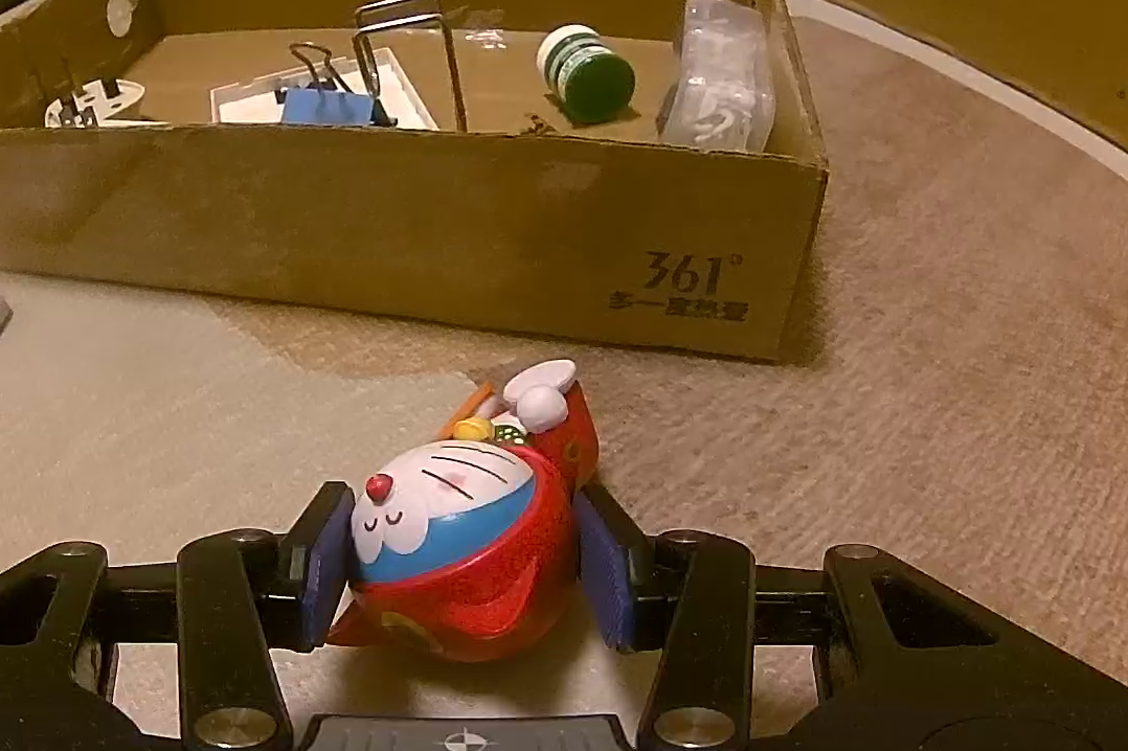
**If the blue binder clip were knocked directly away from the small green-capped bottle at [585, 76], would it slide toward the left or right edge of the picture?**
left

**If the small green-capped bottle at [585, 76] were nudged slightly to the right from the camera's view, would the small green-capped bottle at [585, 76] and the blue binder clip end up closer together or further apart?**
further apart

